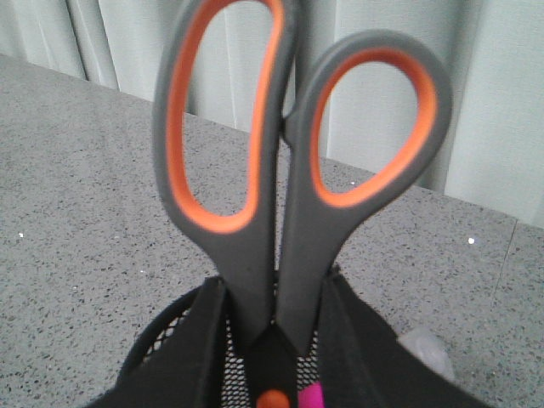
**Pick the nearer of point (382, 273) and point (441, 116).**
Point (441, 116)

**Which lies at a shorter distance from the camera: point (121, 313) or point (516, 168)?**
Point (121, 313)

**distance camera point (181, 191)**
11.2 cm

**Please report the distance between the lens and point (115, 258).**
30.0 cm

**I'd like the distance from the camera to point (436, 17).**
32.9 cm

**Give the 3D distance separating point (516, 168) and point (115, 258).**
31.6 cm

